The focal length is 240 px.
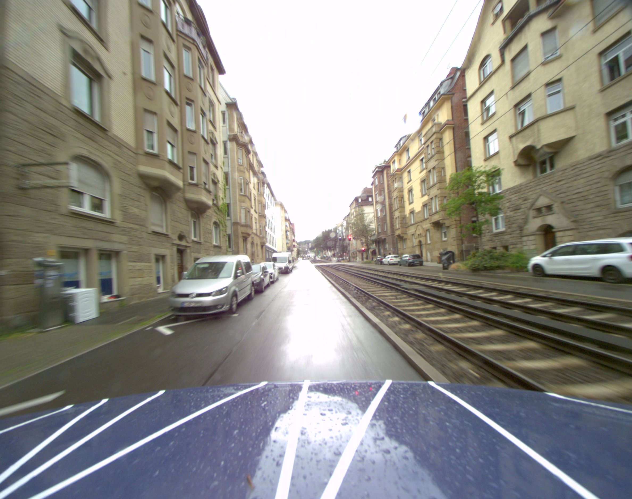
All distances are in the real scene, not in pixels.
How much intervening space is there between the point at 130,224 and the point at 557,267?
18.4m

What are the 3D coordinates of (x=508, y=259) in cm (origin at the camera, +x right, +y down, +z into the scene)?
(1211, 68, 1572)

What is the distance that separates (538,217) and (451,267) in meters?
6.20

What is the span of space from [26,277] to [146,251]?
4545 mm

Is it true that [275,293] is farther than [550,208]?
No

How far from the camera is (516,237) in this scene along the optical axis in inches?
759

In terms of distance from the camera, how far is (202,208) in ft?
50.1

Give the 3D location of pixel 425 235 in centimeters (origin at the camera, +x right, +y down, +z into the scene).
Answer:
(1465, -187, 3317)

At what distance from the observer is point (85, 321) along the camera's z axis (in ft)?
20.8

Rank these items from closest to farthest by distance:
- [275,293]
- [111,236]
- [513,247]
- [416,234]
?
[111,236]
[275,293]
[513,247]
[416,234]

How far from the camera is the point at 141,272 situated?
968cm

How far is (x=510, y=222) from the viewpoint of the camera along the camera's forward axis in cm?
1973

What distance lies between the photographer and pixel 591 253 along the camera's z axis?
10133mm

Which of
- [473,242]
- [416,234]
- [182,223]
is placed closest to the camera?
[182,223]

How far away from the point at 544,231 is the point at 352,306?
17600 millimetres

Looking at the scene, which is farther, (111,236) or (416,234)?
(416,234)

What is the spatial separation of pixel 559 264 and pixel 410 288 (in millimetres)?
6906

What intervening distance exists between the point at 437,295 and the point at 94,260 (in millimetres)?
11566

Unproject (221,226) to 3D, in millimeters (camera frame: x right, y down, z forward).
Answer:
(-7731, -1809, 19372)

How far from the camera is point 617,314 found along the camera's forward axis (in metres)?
5.53

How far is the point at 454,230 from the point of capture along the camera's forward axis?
26.9 meters

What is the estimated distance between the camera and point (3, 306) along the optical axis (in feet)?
16.9

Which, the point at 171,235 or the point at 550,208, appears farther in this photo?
the point at 550,208
